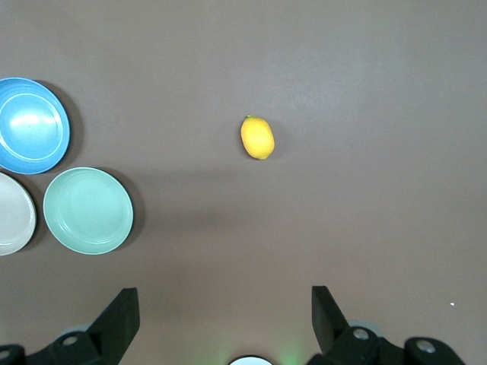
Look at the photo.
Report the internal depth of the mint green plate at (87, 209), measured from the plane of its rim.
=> approx. 0.6 inches
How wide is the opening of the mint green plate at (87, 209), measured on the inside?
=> approx. 7.2 inches
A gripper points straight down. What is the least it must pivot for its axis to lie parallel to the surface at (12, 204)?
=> approx. 89 deg
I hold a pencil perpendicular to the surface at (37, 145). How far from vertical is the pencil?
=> approx. 3 deg
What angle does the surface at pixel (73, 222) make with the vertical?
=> approx. 84 deg
